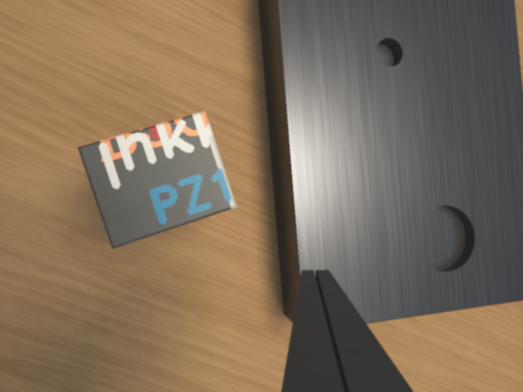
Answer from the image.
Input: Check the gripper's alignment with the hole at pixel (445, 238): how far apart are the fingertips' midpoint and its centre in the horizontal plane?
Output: 3.8 inches.
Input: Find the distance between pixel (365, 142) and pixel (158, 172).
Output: 4.1 inches.
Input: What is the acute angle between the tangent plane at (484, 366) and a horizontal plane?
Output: 0°.
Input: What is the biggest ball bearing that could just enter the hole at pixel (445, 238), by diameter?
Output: 1.3 inches.
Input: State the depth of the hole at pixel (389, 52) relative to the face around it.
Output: 0.3 inches.
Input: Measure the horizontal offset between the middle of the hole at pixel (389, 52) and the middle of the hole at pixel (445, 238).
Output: 3.6 inches.
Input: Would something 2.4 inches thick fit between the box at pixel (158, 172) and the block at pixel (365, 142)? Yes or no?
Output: No.
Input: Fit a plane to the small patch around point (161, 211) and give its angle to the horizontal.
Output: 0°.
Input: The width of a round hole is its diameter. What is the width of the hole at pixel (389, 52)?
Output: 0.5 inches.
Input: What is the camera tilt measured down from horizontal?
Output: 78°.
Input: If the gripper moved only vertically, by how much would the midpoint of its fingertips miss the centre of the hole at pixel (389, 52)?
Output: 4.5 inches.
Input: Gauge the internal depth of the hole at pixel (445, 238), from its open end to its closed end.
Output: 0.3 inches.
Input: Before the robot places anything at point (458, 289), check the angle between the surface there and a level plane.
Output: 0°.
